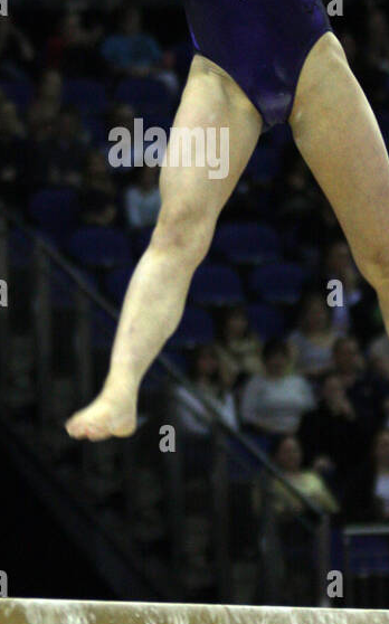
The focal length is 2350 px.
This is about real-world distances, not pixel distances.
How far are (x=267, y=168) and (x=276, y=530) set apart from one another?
379cm

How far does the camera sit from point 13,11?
13921 mm

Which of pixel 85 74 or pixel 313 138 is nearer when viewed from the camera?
pixel 313 138

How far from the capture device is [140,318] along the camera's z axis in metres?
4.69

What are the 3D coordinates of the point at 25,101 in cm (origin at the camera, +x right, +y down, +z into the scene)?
(-90, -112, 1241)

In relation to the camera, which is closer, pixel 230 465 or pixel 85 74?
pixel 230 465

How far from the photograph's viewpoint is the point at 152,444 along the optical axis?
9.66 m

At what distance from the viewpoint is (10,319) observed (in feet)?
33.5

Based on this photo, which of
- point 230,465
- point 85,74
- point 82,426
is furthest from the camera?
point 85,74

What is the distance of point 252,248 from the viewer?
11.7m

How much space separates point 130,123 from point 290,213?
1.06m

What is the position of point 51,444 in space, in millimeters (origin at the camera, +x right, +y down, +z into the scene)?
(-610, 566, 10094)

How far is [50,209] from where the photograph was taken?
443 inches

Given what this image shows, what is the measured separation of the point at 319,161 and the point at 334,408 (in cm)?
519

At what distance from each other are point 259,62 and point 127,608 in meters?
1.32

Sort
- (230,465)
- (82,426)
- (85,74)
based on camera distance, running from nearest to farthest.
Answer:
1. (82,426)
2. (230,465)
3. (85,74)

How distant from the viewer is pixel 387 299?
5.00 m

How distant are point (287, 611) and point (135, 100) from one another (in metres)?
8.31

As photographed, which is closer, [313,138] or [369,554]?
[313,138]

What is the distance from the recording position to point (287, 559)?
9185 millimetres

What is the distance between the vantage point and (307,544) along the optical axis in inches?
359

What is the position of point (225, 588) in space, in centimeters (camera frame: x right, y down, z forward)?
(12, 108, 923)

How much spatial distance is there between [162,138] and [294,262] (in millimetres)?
1420
